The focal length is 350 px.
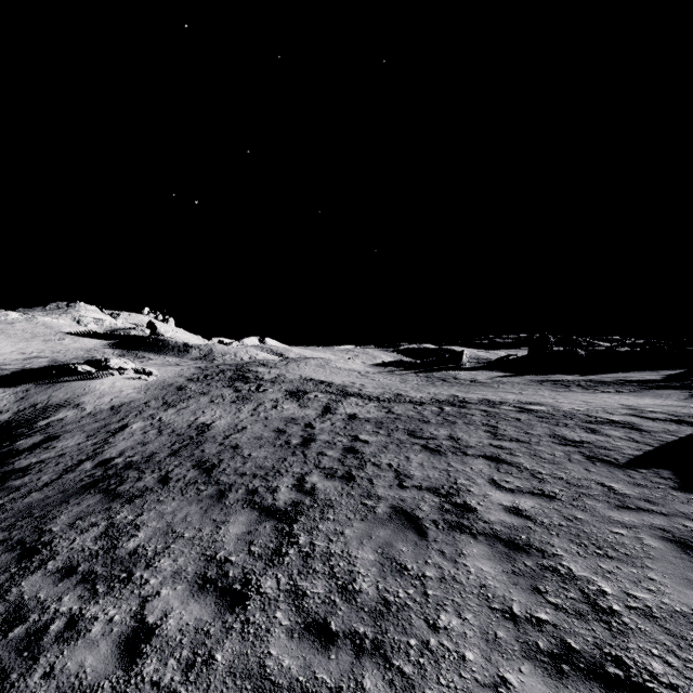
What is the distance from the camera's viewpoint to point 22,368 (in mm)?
32969

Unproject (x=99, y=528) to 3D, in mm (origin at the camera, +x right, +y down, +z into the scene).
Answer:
(-4647, 3427, 6508)

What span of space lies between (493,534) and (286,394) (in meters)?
18.6

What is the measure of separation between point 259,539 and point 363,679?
300 centimetres

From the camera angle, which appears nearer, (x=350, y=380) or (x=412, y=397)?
(x=412, y=397)

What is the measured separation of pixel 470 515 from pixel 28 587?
22.2 ft

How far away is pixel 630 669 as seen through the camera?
315cm

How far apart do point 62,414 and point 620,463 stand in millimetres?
25104

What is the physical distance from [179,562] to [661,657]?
5805 mm

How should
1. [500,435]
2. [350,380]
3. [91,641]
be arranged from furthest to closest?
[350,380] > [500,435] > [91,641]

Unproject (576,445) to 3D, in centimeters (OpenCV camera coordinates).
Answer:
(664, 286, 1000)

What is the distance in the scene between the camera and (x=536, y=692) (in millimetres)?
2979

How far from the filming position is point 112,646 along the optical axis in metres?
3.70

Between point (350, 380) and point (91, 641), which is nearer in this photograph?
point (91, 641)

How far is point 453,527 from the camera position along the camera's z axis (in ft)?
18.8

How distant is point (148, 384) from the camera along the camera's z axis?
26.6 m

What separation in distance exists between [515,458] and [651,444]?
4.31 metres

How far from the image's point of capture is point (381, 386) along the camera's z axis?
92.6 feet

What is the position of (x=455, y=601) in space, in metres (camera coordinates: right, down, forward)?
(1.28, 3.00, 4.08)

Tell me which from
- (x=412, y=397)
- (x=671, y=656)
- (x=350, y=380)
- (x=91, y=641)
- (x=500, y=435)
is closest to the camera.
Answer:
(x=671, y=656)

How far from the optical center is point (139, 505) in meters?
7.52

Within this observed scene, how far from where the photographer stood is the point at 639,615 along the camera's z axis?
3.76m

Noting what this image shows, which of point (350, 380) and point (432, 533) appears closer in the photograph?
point (432, 533)
